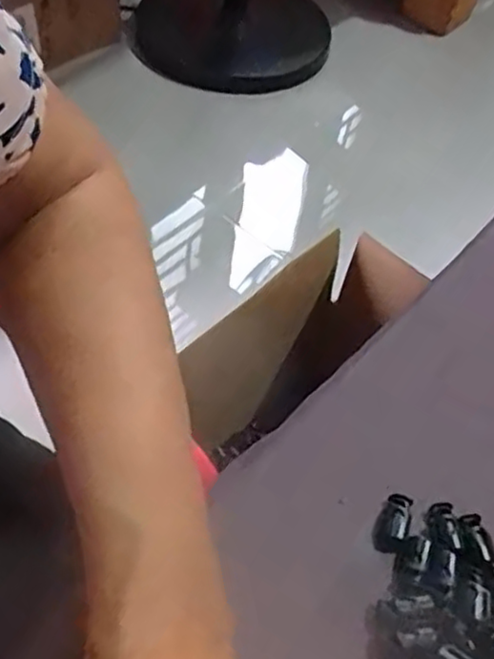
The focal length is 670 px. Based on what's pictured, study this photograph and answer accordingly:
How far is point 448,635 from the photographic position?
0.844 ft

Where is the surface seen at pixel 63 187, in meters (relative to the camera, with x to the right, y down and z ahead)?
(-0.085, -0.066, 0.309)

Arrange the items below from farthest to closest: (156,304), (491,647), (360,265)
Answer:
(360,265) > (156,304) > (491,647)

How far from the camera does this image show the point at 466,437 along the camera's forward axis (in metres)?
0.318

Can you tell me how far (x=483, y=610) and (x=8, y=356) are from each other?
1.139 ft

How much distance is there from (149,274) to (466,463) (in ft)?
0.553

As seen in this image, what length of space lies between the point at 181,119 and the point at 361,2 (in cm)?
87.2

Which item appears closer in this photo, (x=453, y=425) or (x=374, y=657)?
(x=374, y=657)

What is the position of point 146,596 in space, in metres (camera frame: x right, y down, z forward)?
(-0.031, 0.082, 0.211)

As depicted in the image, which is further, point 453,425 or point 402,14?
point 402,14

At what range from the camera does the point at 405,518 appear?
0.284 meters

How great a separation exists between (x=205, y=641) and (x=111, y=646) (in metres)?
0.029

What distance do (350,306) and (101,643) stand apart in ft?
1.985

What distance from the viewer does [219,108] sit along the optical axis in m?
2.337

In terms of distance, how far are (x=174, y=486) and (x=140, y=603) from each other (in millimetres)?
44

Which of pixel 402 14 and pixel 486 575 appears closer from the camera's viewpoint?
pixel 486 575

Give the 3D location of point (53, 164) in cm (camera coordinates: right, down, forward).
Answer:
(-8.9, -7.6, 30.7)

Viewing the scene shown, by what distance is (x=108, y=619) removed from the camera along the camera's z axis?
0.674ft

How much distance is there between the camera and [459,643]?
255 mm

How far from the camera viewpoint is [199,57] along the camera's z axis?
153.1 cm

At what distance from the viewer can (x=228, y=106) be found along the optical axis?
7.683 ft

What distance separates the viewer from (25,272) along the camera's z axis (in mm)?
304

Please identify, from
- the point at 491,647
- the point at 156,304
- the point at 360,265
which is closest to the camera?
the point at 491,647
